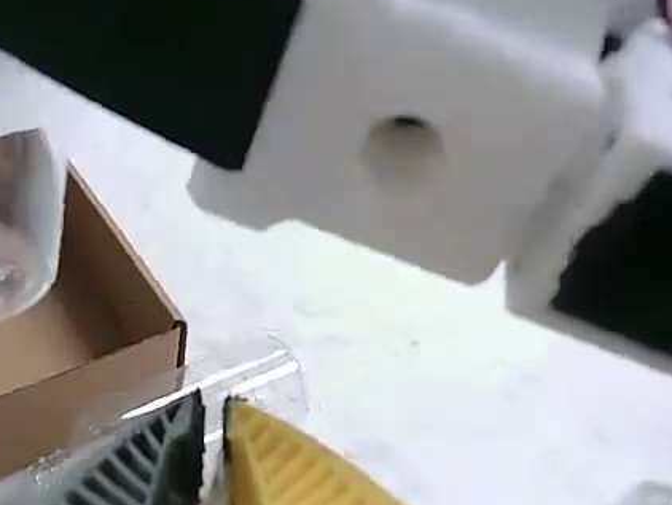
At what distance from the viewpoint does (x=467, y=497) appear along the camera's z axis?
31.6 cm

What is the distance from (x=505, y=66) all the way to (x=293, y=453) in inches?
2.59

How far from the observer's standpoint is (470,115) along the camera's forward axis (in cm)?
7.9

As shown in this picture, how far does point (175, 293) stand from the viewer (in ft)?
1.197

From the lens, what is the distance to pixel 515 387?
0.372 metres

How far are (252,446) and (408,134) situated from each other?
2.28 inches

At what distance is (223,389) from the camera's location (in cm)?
32.8

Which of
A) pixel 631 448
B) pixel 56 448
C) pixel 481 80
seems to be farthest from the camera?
pixel 631 448

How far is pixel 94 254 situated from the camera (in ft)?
1.143

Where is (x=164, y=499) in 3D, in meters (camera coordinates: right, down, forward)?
(-0.024, 0.034, 0.098)

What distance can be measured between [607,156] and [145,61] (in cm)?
4.9

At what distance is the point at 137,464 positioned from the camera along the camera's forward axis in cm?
10.0

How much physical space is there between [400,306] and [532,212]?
1.030 feet

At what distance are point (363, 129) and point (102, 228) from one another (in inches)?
10.98

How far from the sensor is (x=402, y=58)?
0.076 meters

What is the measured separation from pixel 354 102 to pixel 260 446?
0.196 feet

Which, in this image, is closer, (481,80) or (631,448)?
(481,80)

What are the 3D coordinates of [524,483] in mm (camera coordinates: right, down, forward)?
(83, 103, 329)

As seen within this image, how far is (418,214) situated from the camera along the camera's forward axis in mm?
88

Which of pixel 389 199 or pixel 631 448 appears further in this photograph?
pixel 631 448

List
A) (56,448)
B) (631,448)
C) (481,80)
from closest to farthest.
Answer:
(481,80), (56,448), (631,448)

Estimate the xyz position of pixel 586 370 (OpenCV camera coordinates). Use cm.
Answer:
(13.1, 6.2, 39.4)

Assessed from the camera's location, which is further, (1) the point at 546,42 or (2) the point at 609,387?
(2) the point at 609,387
